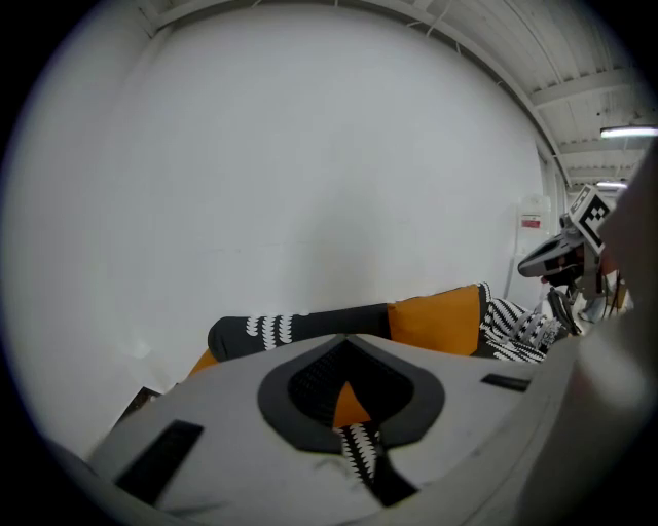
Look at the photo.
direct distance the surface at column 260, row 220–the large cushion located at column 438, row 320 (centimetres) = 75
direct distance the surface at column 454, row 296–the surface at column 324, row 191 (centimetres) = 68
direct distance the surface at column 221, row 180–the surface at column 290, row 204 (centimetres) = 27
